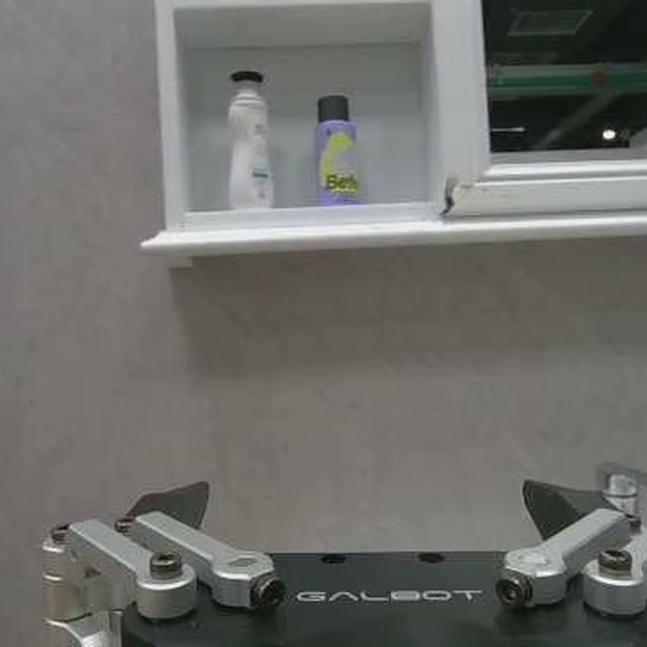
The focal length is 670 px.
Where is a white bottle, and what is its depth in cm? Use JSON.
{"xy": [248, 139], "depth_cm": 22.6}
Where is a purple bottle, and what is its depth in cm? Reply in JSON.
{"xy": [333, 152], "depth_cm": 22.8}
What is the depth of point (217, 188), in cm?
24.0
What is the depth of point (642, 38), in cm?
14.8
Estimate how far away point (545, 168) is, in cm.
21.2
